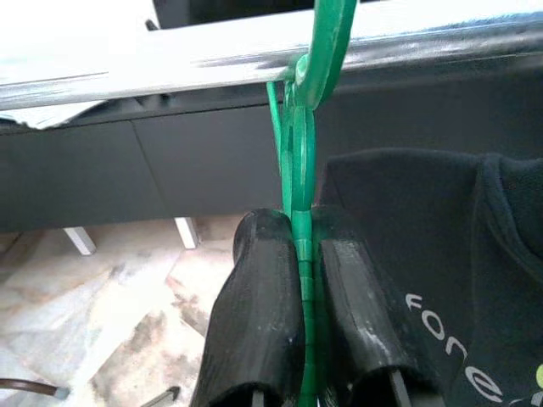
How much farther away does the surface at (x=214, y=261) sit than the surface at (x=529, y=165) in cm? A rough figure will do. About 101 cm.
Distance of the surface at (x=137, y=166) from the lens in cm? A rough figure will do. About 92 cm.
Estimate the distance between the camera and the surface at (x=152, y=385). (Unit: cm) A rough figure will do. About 87 cm.
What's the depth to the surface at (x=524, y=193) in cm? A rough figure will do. About 17 cm.
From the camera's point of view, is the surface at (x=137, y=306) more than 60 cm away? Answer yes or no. Yes.
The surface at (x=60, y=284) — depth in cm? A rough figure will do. About 117 cm.
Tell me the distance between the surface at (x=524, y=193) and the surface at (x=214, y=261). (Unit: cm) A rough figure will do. About 108 cm.
